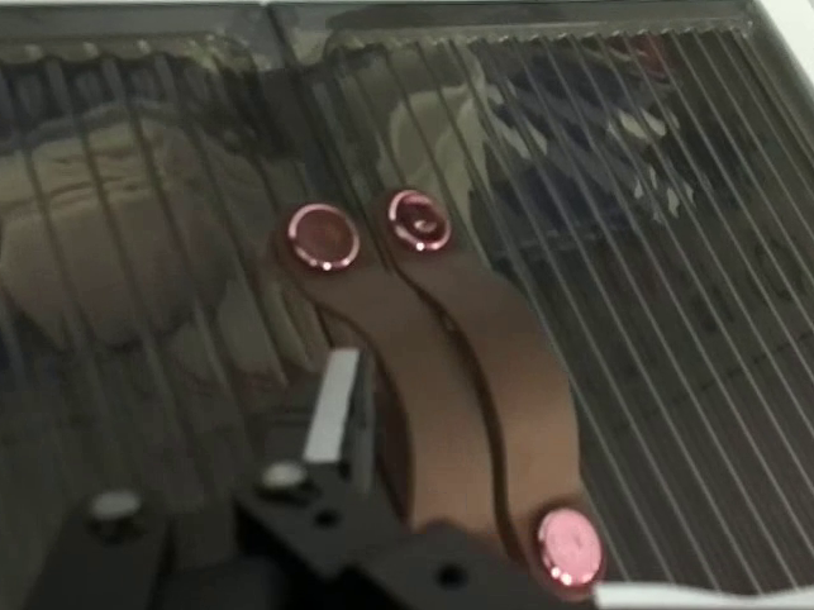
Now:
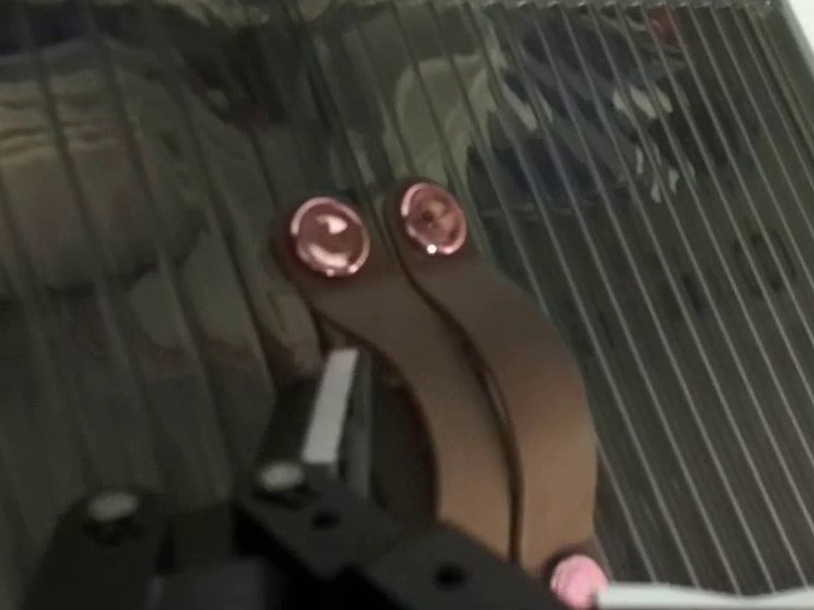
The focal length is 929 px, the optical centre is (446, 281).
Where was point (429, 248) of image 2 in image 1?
[417, 246]
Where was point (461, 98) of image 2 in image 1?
[450, 126]
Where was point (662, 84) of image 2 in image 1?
[653, 108]
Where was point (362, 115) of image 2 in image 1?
[358, 143]
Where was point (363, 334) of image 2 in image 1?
[355, 320]
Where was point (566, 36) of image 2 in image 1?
[550, 67]
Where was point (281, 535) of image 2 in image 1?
on the gripper
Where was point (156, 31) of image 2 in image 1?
[172, 81]
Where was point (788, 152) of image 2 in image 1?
[780, 160]
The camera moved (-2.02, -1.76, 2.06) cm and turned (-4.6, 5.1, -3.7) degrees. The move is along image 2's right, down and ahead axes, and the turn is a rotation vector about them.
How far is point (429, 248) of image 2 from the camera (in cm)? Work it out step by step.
Match in image 1: (417, 246)
Lens distortion: small
With the camera's turn undone = (417, 246) rotated by (4.6, -5.1, 3.7) degrees = (338, 166)
Disparity in x = 338 - 429 = -91 px
Pixels from centre = 338 - 446 = -108 px
Depth = (focal length × move right - pixels from centre × move ahead) / disparity = (929 × (-2.02) - (-108) × 2.06) / (-91) = (-1876.58 - (-222.48)) / (-91) = -1654.1 / (-91) = 18.2 cm
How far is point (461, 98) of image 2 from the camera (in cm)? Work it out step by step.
Match in image 1: (450, 126)
Lens distortion: small
With the camera's turn undone = (450, 126) rotated by (4.6, -5.1, 3.7) degrees = (379, 45)
Disparity in x = 379 - 461 = -82 px
Pixels from centre = 379 - 446 = -67 px
Depth = (focal length × move right - pixels from centre × move ahead) / disparity = (929 × (-2.02) - (-67) × 2.06) / (-82) = (-1876.58 - (-138.02)) / (-82) = -1738.56 / (-82) = 21.2 cm
